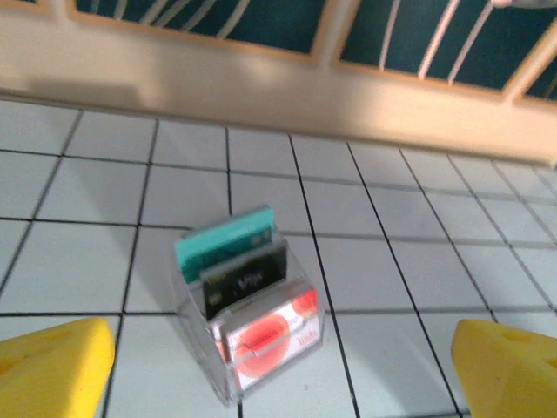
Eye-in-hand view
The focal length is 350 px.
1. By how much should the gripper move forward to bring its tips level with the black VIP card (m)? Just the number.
0.16
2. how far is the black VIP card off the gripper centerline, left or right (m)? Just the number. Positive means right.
-0.04
